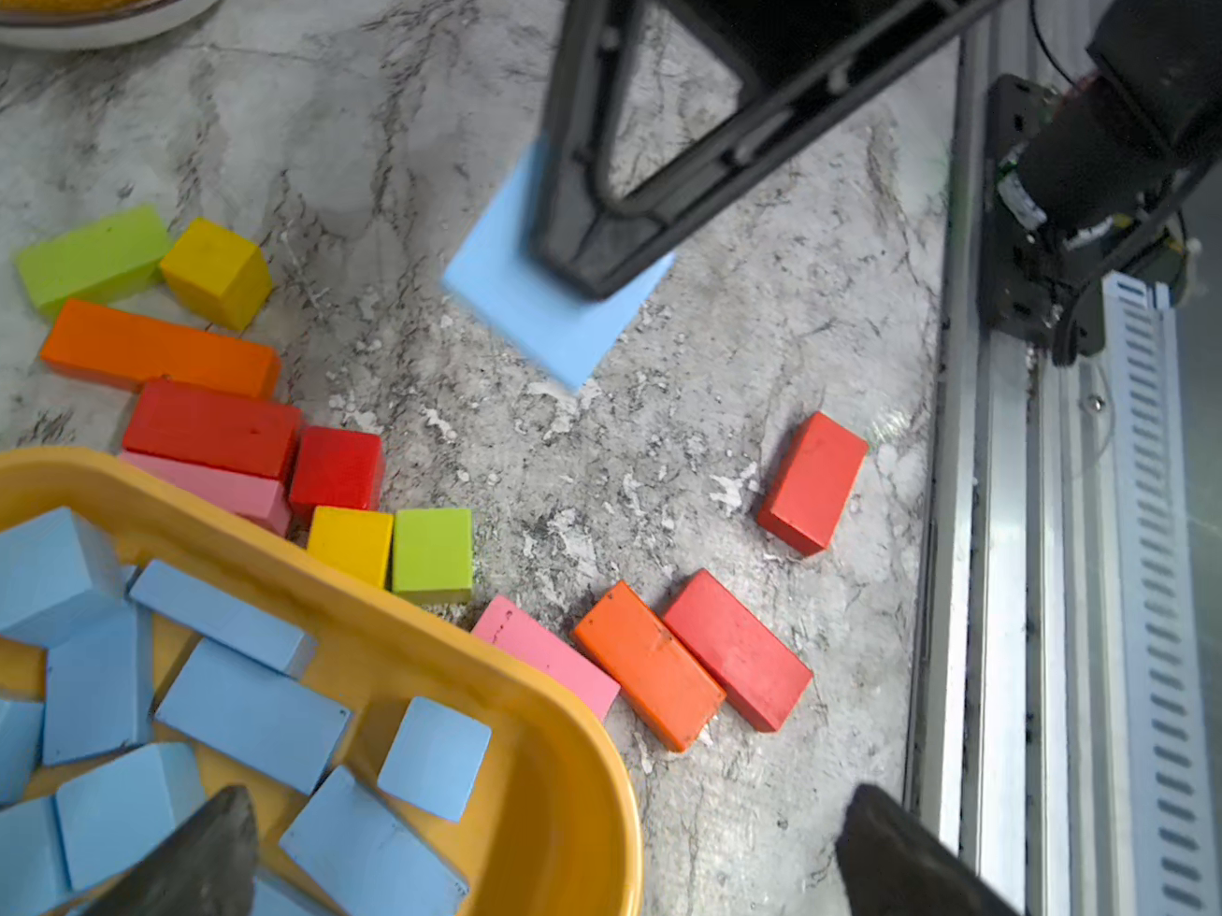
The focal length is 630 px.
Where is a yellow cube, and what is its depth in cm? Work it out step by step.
Pixel: (216, 272)
Edge pixels: (194, 311), (241, 237)
Size in the image = sqrt((241 - 194)^2 + (311 - 237)^2) = 88 px
Real size ≈ 3.6 cm
Depth = focal length * real size / size in the image = 630 * 3.6 / 88 = 25.8 cm
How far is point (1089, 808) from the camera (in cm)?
26.5
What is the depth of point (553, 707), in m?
0.192
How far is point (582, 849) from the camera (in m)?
0.204
